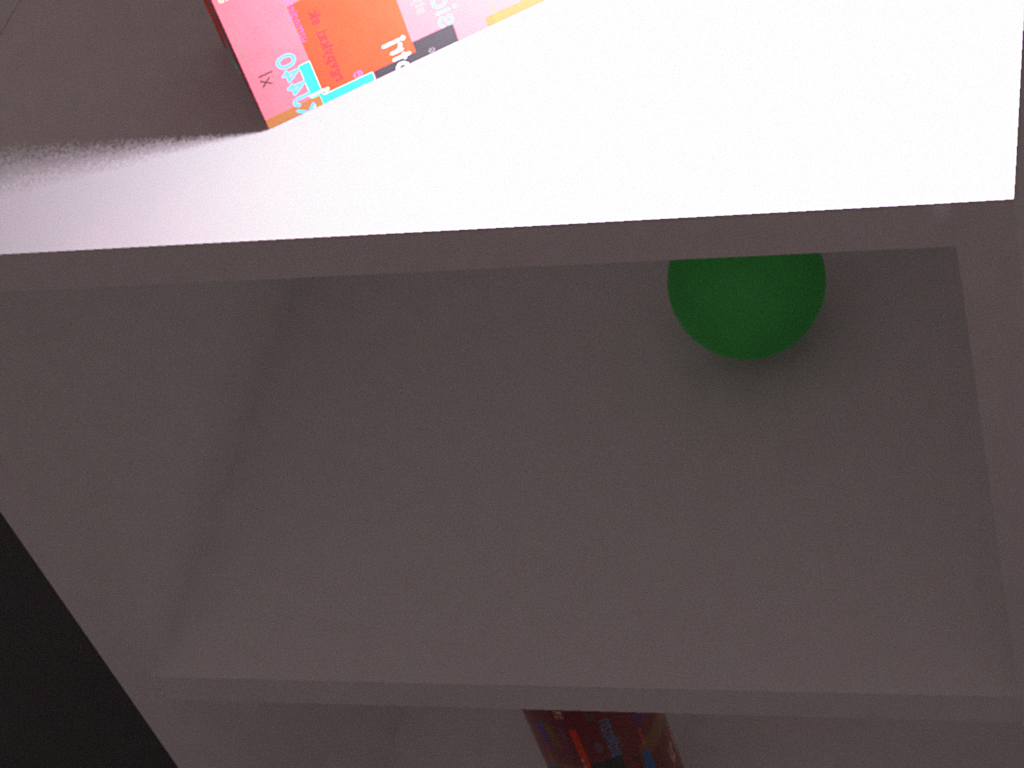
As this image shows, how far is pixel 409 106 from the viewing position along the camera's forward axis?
21.32 inches

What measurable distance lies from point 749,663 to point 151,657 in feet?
0.694

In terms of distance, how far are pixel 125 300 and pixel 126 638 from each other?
0.116 metres

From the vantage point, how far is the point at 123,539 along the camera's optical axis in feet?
2.245

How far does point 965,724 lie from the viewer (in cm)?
83.9

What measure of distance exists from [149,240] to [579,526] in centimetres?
22.2

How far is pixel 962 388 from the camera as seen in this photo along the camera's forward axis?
694mm

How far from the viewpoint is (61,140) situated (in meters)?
0.574

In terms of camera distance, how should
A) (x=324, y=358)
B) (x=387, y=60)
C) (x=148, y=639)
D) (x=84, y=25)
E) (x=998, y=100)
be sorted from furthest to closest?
(x=324, y=358) → (x=148, y=639) → (x=84, y=25) → (x=387, y=60) → (x=998, y=100)

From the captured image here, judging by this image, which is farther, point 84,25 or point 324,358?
point 324,358

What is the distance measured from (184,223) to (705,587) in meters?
0.229

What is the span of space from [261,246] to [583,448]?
0.228 metres

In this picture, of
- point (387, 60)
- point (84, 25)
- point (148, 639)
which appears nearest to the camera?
point (387, 60)

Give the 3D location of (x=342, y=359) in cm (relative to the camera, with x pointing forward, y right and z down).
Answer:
(78.6, -6.7, -1.0)

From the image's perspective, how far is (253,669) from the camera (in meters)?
0.691

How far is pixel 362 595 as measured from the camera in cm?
70.1

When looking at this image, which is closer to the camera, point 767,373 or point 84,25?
point 84,25

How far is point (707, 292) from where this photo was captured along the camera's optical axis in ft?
2.276

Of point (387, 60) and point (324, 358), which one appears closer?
point (387, 60)

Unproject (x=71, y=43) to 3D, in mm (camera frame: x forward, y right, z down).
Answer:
(608, -134, -104)

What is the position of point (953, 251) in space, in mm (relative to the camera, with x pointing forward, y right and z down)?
(740, 163, -49)

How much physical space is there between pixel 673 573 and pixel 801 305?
0.105 meters

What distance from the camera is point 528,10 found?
21.95 inches
